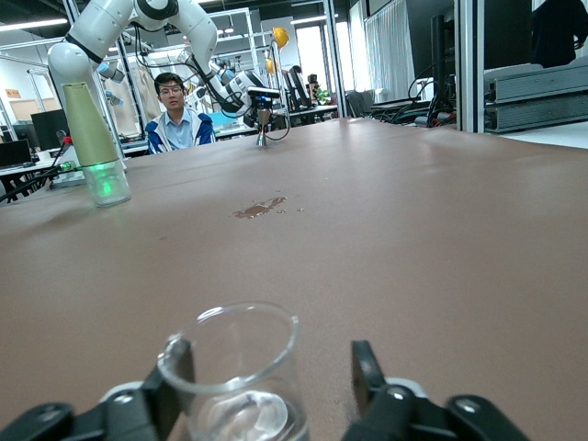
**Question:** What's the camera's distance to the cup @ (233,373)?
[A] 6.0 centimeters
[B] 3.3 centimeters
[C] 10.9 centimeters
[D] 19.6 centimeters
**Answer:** D

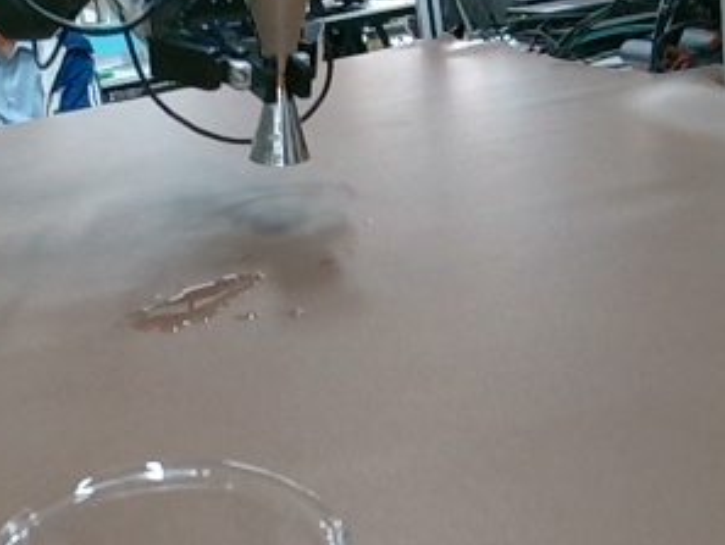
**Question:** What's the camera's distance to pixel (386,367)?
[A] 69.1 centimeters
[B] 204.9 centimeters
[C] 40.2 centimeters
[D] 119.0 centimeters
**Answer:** C

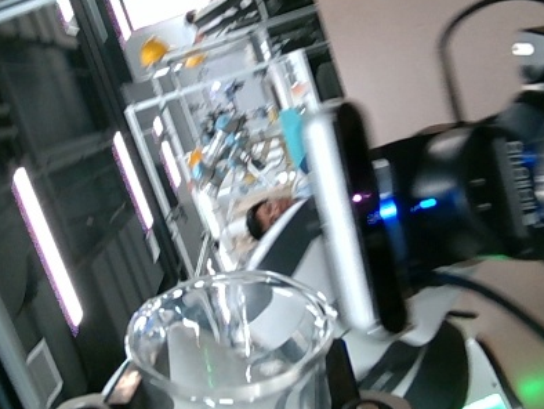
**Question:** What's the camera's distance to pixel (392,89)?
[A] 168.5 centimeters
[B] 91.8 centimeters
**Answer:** B

